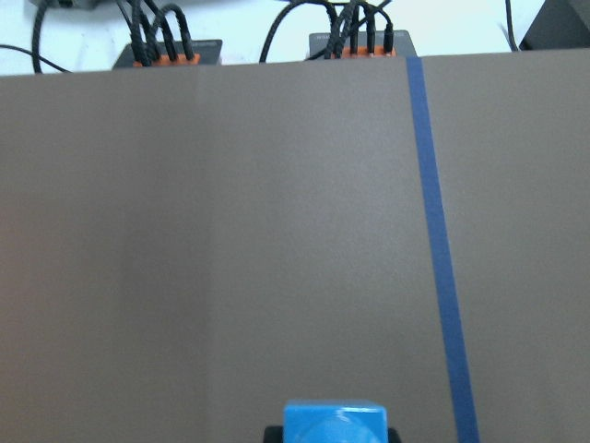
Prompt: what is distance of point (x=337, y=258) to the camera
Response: About 22.9 cm.

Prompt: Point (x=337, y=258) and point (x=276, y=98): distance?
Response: They're about 11.2 cm apart.

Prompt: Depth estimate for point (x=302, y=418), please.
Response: About 12.9 cm.

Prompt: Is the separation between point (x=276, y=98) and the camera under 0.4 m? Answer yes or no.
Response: Yes

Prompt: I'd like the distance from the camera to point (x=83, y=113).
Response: I'd estimate 27.1 cm.

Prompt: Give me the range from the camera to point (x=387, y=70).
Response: That's 27.6 cm.

